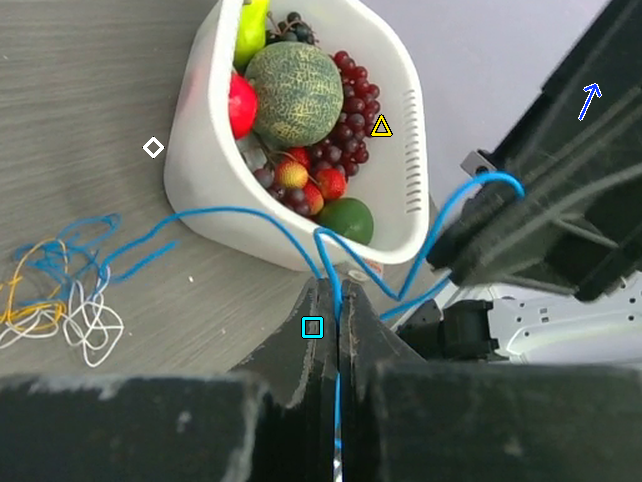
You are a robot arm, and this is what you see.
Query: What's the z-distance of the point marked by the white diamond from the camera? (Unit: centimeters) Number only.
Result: 50.8
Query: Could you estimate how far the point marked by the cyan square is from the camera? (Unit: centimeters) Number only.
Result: 10.0
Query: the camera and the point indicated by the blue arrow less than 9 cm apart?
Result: no
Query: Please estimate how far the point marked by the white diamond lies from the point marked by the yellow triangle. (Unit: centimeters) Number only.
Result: 29.4
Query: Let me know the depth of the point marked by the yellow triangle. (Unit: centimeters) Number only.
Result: 64.6
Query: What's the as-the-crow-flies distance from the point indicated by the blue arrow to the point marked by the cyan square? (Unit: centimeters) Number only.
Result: 12.0
